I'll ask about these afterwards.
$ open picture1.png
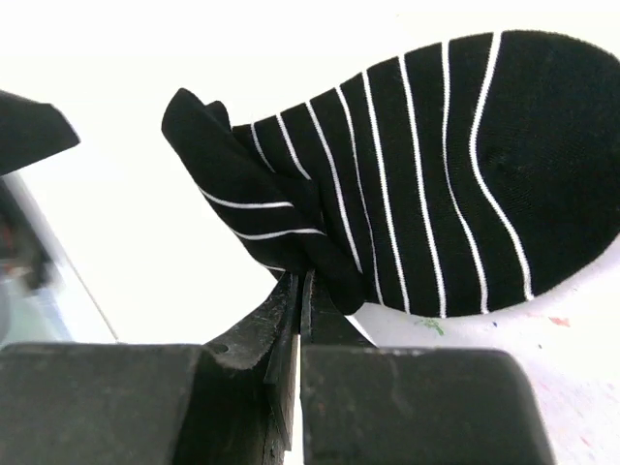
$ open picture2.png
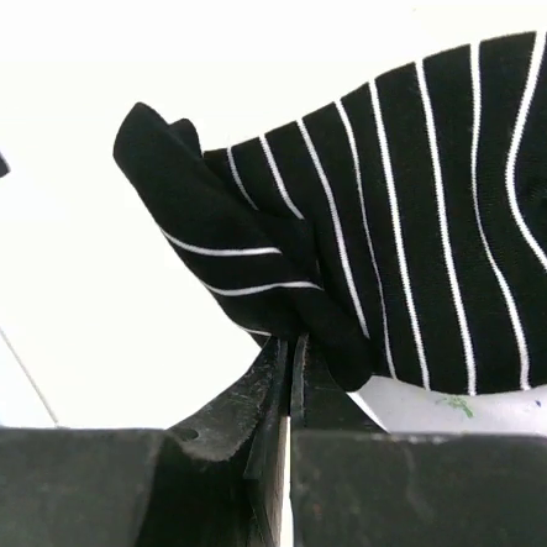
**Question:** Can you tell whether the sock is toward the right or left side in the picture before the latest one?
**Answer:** right

